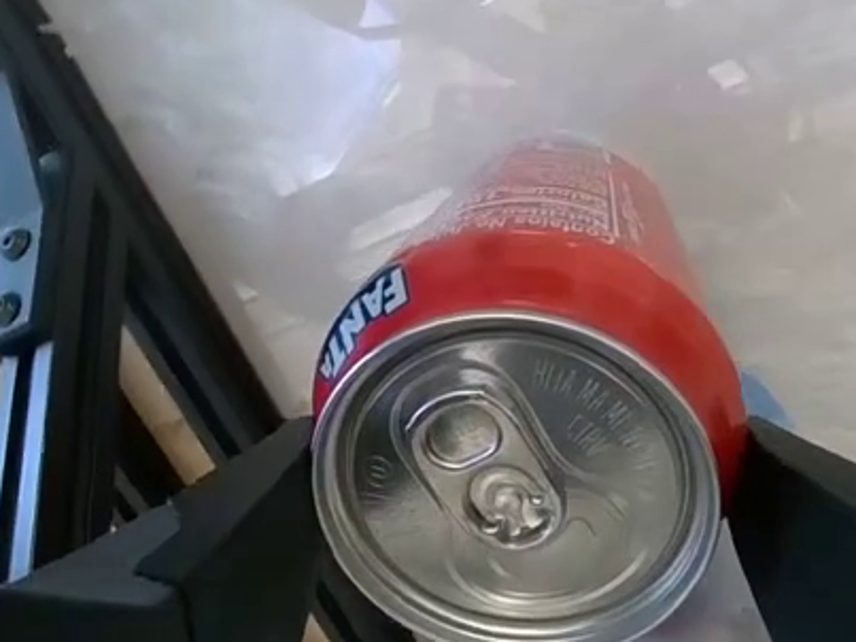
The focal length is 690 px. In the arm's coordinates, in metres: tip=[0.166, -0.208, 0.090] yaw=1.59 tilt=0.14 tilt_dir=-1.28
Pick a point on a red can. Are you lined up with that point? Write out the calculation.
Red can: at (521, 483)
Where the gripper would land: (538, 451)
Offset right in the image ≈ -0.002 m
Offset up in the image ≈ 0.009 m, after correcting for the viewing angle (in raw pixels, the point is below the landing spot)
Image right, in the arm's axes = (cos(yaw), sin(yaw)) = (cos(1.59), sin(1.59)) = (-0.019, 1.000)
Image up, in the arm's axes = (-sin(yaw), cos(yaw)) = (-1.000, -0.019)
Move = offset right · image right + offset up · image up = -0.002 · (-0.019, 1.000) + 0.009 · (-1.000, -0.019) = (-0.009, -0.002) m
New position = tip + move = (0.166, -0.208) + (-0.009, -0.002) = (0.157, -0.210) m
Distance to move = √((-0.009)² + (-0.002)²) = 0.009 m
Lined up (within 0.02 m)? 0.009 < 0.02, so yes
